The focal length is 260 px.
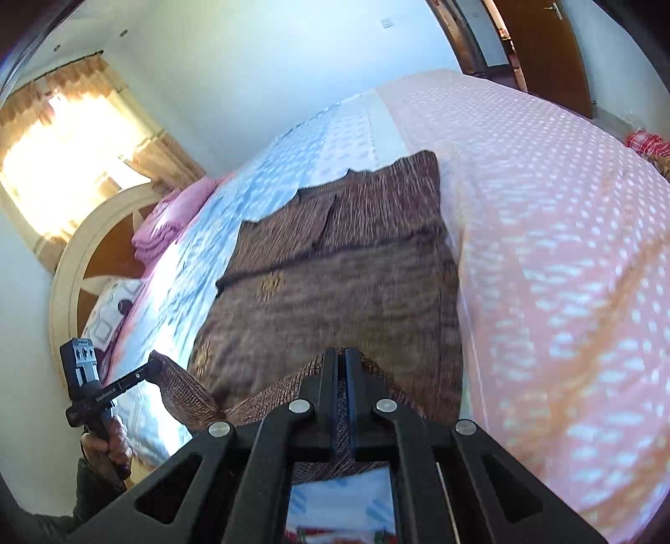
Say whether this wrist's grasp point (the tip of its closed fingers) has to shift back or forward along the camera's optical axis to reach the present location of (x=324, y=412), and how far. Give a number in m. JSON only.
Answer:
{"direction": "back", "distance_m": 0.054}

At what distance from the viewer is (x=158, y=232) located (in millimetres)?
1155

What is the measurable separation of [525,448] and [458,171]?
0.33 meters

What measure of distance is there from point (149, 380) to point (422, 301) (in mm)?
341

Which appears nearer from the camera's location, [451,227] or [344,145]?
[451,227]

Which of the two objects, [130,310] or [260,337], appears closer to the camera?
[260,337]

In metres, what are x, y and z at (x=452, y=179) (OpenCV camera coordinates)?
(0.154, -0.146, 0.300)

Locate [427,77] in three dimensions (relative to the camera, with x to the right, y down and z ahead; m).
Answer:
(0.384, -0.907, 0.781)

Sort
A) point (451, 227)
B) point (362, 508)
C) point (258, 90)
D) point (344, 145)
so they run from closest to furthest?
point (362, 508), point (451, 227), point (344, 145), point (258, 90)

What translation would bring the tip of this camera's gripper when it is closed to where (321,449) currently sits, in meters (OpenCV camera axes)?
(-0.006, 0.008, -0.068)

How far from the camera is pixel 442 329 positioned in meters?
0.19

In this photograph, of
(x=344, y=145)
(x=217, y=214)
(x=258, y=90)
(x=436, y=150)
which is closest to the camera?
(x=436, y=150)

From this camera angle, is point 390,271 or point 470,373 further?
point 390,271

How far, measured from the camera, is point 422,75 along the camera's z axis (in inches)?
33.78

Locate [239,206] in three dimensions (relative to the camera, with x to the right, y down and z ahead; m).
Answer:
(-0.315, -0.261, 0.755)

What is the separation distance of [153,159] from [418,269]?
6.837 ft

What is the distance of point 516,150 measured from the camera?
0.870 ft

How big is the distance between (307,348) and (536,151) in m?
0.40

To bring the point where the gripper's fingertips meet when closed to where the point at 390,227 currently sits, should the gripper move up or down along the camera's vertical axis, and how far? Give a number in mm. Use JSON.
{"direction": "up", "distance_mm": 110}

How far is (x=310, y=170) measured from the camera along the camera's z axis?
0.58m

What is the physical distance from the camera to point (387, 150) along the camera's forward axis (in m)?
0.45

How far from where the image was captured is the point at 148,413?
1.157 feet

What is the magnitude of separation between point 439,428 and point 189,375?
294 millimetres

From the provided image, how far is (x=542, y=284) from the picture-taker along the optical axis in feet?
0.54

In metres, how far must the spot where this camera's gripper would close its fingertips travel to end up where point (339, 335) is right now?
0.12

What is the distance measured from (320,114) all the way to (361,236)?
4.207 feet

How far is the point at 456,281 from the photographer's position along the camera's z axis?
20.9cm
